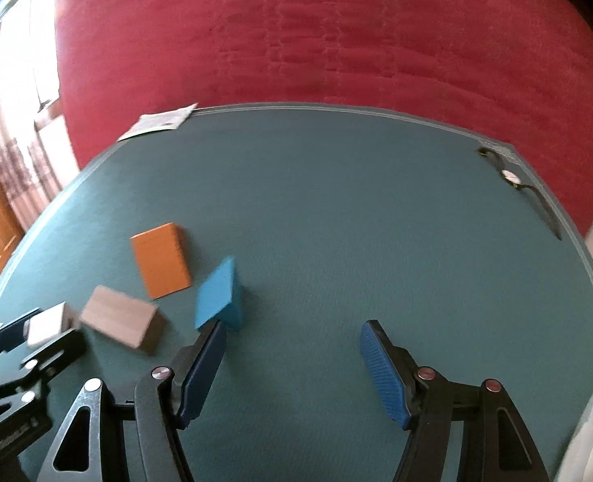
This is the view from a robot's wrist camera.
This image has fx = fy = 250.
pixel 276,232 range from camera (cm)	17.2
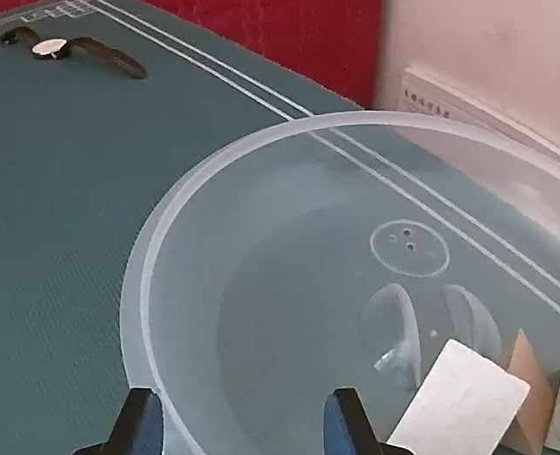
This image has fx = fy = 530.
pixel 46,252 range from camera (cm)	22.7
